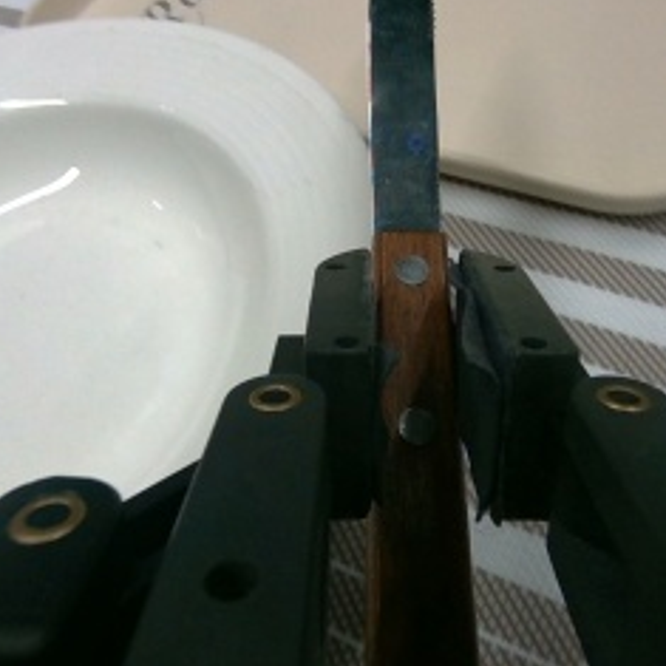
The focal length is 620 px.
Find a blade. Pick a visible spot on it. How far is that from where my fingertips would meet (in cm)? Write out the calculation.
Where the fingertips would meet: pixel (429, 339), depth ≈ 11.2 cm
Blade: pixel (392, 41), depth ≈ 12.6 cm
Forward = object depth - fingertip depth = 12.6 - 11.2 = 1.4 cm
Right of the fingertips ≈ -0.6 cm
Down from the fingertips ≈ -6.1 cm
Total distance = √(forward² + right² + down²) = √(1.4² + (-0.6)² + (-6.1)²) = 6.3 cm
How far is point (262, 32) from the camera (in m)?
0.236
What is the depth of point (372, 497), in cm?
8.5
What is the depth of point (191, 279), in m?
0.173
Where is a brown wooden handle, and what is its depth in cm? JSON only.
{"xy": [418, 576], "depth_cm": 8.5}
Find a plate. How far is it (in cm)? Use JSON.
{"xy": [66, 205], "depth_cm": 19.5}
